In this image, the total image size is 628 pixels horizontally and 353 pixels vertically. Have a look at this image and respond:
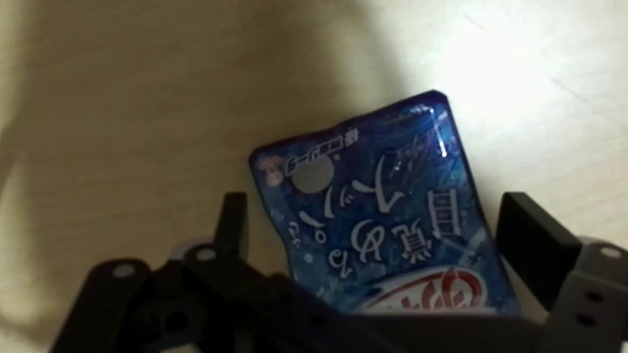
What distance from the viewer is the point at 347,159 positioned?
18.8cm

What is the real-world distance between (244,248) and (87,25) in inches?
5.69

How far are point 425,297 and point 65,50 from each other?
0.630ft

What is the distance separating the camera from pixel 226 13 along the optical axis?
0.661 ft

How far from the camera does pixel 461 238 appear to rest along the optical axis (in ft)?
0.596

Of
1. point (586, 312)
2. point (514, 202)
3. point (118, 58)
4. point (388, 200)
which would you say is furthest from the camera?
point (118, 58)

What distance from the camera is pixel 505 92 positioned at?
189mm

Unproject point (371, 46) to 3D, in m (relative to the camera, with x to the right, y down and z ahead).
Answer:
(0.024, -0.055, 0.195)

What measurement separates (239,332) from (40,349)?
15.8cm

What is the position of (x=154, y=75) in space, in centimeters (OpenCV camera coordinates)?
(-7.2, -4.5, 20.3)

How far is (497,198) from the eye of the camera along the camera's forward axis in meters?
0.187

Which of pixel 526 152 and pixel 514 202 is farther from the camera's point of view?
pixel 526 152

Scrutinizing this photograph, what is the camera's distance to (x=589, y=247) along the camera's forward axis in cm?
12.6

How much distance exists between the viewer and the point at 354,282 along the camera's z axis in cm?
18.5

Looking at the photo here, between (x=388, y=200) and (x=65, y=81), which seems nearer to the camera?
(x=388, y=200)

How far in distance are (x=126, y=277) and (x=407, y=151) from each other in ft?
0.393

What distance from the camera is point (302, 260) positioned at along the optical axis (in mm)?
187

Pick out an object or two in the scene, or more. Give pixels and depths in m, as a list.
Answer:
- blue sachet (369, 208): 0.186 m
